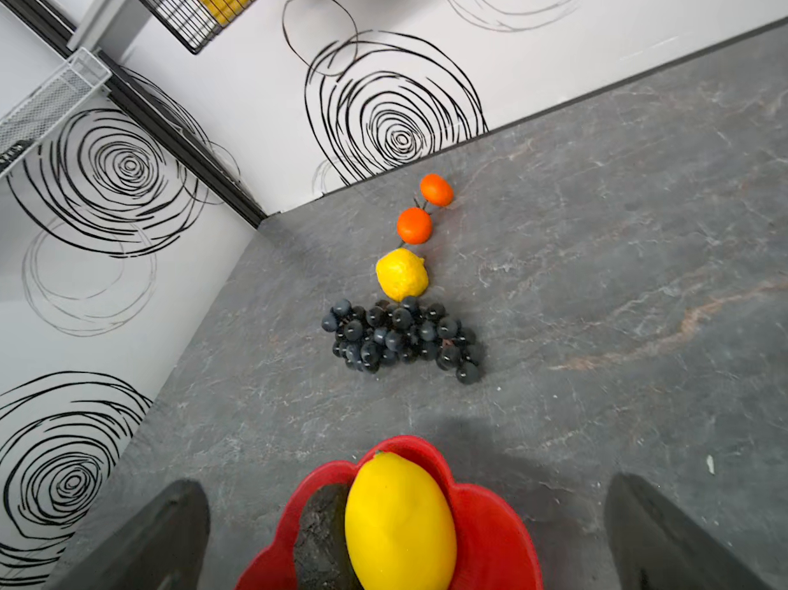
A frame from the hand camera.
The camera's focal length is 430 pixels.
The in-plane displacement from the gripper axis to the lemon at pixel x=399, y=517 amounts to 5 mm left and 160 mm down.
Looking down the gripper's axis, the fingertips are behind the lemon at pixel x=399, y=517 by 102 mm.
